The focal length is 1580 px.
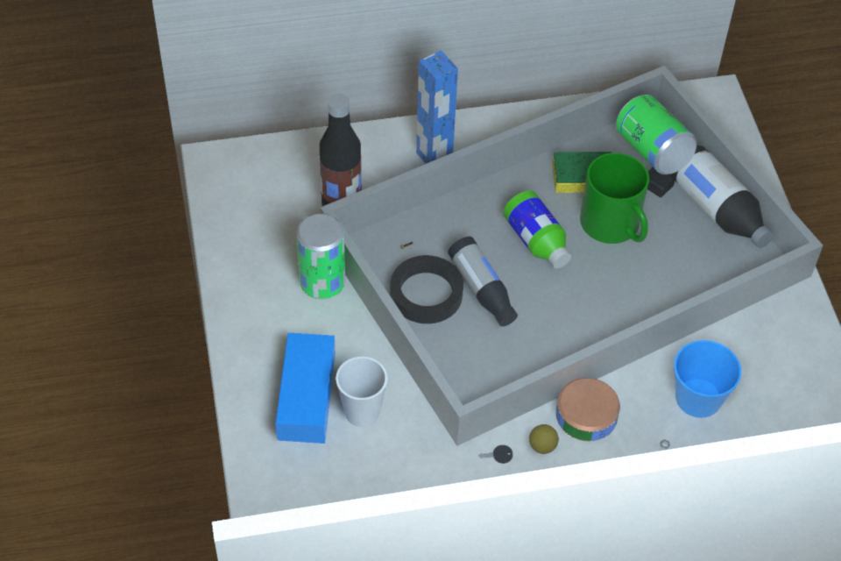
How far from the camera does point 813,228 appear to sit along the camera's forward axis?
126.80 inches

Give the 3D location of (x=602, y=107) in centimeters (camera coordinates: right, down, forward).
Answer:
(28.0, -26.6, 242.8)

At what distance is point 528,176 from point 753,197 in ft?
1.125

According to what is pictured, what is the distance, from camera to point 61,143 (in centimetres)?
331.1

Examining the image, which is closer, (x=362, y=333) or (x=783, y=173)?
(x=362, y=333)

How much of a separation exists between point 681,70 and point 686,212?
0.371 m

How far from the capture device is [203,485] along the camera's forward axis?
284.1cm

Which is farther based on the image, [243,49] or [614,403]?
[243,49]

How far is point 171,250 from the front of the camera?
3151mm

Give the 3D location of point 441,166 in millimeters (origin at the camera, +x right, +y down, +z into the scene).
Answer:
(32, -169, 2326)

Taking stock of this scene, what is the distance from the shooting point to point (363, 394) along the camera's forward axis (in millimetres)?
2162

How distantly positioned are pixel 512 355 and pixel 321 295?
0.943ft

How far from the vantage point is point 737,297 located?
2.235 metres

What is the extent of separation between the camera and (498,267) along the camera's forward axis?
230.5cm

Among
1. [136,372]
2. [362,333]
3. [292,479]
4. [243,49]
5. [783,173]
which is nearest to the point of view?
[292,479]

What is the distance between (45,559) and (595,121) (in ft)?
3.991

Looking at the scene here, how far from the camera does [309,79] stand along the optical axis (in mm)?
2494
